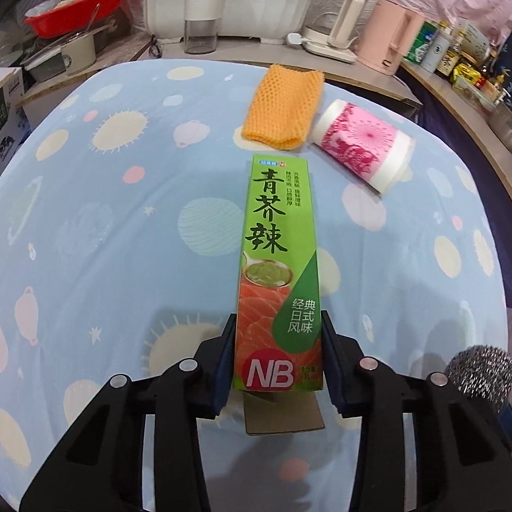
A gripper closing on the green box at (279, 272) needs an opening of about 4 cm.
